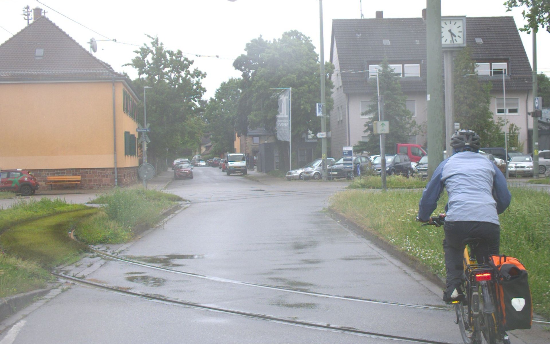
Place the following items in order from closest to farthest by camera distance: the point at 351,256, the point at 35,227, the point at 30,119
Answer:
the point at 351,256
the point at 35,227
the point at 30,119

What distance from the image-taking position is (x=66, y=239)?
1835 cm

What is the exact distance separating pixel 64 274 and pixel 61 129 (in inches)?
1883

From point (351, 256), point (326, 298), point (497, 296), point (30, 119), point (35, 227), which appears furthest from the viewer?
point (30, 119)

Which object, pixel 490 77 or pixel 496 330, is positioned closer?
pixel 496 330

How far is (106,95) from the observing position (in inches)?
2371

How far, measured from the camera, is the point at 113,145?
60.3 metres

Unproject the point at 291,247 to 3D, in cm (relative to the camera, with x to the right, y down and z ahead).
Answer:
(31, 135, 1692)

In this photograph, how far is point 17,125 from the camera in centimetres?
5977

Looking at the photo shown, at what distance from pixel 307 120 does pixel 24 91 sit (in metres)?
25.7

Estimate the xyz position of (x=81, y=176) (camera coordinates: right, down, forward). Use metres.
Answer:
(-11.70, 0.49, 59.99)

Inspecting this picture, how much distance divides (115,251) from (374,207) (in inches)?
347

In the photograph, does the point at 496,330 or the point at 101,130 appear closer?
the point at 496,330

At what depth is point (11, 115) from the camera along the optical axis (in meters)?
59.8

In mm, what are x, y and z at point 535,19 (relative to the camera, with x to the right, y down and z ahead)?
(7664, -4338, 28715)

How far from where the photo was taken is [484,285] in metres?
6.03

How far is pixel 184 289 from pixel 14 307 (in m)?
2.52

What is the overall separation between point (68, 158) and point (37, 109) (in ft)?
11.4

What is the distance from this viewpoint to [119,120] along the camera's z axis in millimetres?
60314

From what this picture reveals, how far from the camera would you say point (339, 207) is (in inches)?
1146

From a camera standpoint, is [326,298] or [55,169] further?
[55,169]

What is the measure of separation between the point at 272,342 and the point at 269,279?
169 inches

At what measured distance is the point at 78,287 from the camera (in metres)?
12.1
